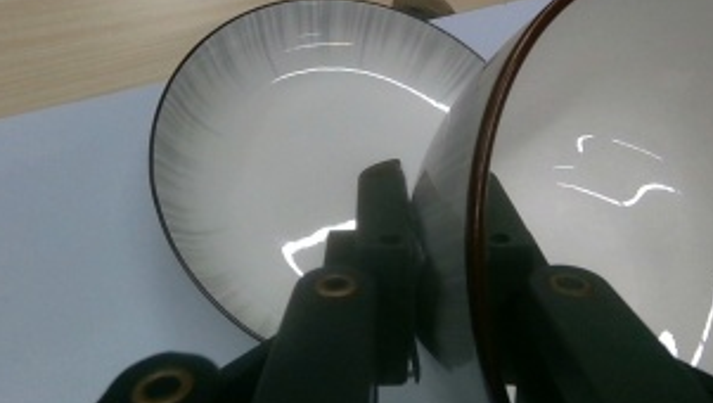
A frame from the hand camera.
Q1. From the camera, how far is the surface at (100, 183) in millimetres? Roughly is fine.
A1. Looks like 212 mm.

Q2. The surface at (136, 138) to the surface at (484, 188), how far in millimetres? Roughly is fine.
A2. Close to 187 mm.

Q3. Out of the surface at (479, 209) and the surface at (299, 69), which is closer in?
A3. Looks like the surface at (479, 209).

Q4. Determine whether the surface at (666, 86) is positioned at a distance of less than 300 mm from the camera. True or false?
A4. true

